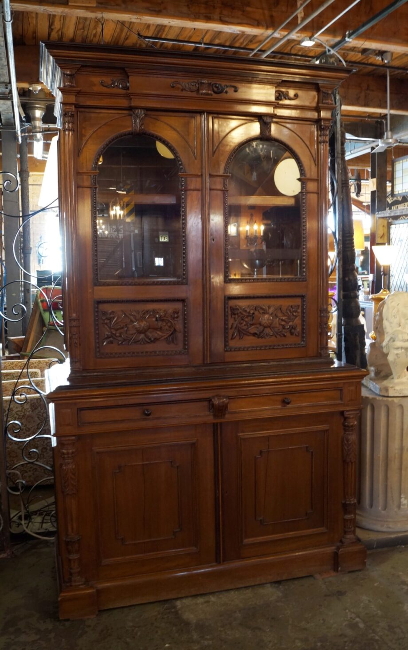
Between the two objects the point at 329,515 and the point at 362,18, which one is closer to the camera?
the point at 329,515

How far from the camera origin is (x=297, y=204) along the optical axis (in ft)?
7.88

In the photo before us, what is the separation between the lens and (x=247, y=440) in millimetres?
2281

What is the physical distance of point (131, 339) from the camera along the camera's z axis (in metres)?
2.23

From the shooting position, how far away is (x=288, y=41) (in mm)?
4289

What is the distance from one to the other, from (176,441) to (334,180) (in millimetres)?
1614

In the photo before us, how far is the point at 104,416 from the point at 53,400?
0.68ft

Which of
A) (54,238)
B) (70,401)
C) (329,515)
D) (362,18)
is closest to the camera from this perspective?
(70,401)

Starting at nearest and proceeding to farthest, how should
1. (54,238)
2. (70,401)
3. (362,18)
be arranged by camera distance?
(70,401) < (362,18) < (54,238)

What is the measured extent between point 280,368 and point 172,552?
2.93 ft

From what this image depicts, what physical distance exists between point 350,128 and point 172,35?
3.41 metres

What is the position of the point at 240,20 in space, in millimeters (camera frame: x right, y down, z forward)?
(236, -1965, 3477)

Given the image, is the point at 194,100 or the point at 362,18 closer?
the point at 194,100

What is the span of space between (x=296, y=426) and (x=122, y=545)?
2.86ft

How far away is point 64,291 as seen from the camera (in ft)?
7.38

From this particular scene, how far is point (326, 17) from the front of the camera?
3670mm

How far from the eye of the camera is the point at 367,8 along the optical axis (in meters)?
3.69

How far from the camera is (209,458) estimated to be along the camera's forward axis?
2248 mm

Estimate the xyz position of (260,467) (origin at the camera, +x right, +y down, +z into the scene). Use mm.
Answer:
(243, 611, 2311)

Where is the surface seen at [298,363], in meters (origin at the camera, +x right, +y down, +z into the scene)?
(0.42, 0.17, 2.40)

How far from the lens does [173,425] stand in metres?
2.18

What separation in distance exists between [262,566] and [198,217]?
4.98ft
